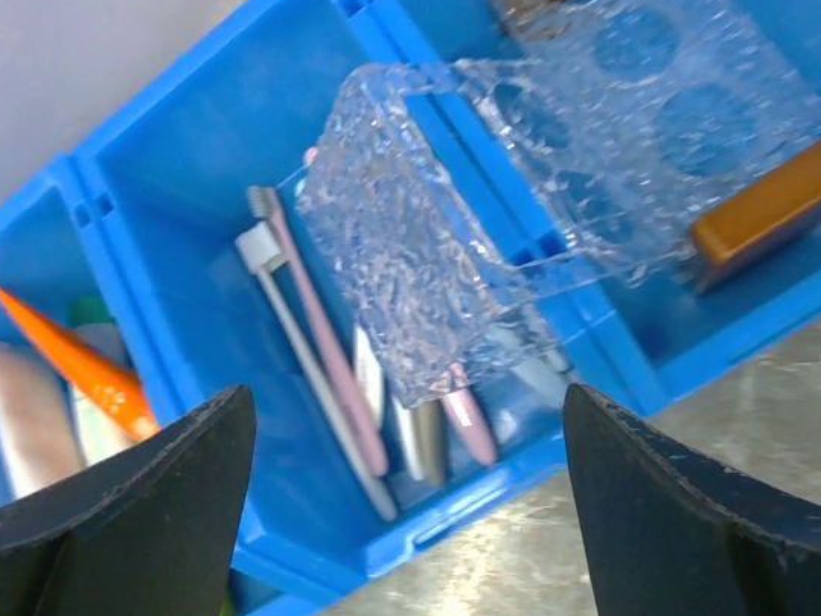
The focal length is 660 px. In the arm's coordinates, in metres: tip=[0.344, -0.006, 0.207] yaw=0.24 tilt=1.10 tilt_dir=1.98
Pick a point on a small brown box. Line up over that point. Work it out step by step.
Small brown box: pixel (768, 212)
Spot straight below the gripper: (531, 426)
Offset right in the image ≈ 0.100 m
Offset up in the image ≈ 0.072 m
Image right, in the arm's axes = (cos(yaw), sin(yaw)) = (cos(0.24), sin(0.24)) = (0.971, 0.238)
Image up, in the arm's axes = (-sin(yaw), cos(yaw)) = (-0.238, 0.971)
Move = offset right × image right + offset up × image up = 0.100 × (0.971, 0.238) + 0.072 × (-0.238, 0.971) = (0.080, 0.094) m
New position = tip + move = (0.344, -0.006) + (0.080, 0.094) = (0.424, 0.088) m
Distance to move = √(0.080² + 0.094²) = 0.123 m
Already lined up (within 0.02 m)? 0.123 ≥ 0.02, so no
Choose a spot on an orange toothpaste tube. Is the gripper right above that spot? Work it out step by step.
Orange toothpaste tube: pixel (104, 380)
Spot straight below the gripper: (531, 426)
Offset right in the image ≈ -0.205 m
Offset up in the image ≈ 0.023 m
Image right, in the arm's axes = (cos(yaw), sin(yaw)) = (cos(0.24), sin(0.24)) = (0.971, 0.238)
Image up, in the arm's axes = (-sin(yaw), cos(yaw)) = (-0.238, 0.971)
Move = offset right × image right + offset up × image up = -0.205 × (0.971, 0.238) + 0.023 × (-0.238, 0.971) = (-0.205, -0.026) m
New position = tip + move = (0.344, -0.006) + (-0.205, -0.026) = (0.139, -0.032) m
Distance to move = √((-0.205)² + (-0.026)²) = 0.207 m
Lined up (within 0.02 m)? 0.207 ≥ 0.02, so no
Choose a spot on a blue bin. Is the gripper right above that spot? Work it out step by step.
Blue bin: pixel (23, 253)
Spot straight below the gripper: (531, 426)
Offset right in the image ≈ -0.241 m
Offset up in the image ≈ 0.087 m
Image right, in the arm's axes = (cos(yaw), sin(yaw)) = (cos(0.24), sin(0.24)) = (0.971, 0.238)
Image up, in the arm's axes = (-sin(yaw), cos(yaw)) = (-0.238, 0.971)
Move = offset right × image right + offset up × image up = -0.241 × (0.971, 0.238) + 0.087 × (-0.238, 0.971) = (-0.255, 0.027) m
New position = tip + move = (0.344, -0.006) + (-0.255, 0.027) = (0.089, 0.021) m
Distance to move = √((-0.255)² + 0.027²) = 0.256 m
Lined up (within 0.02 m)? 0.256 ≥ 0.02, so no
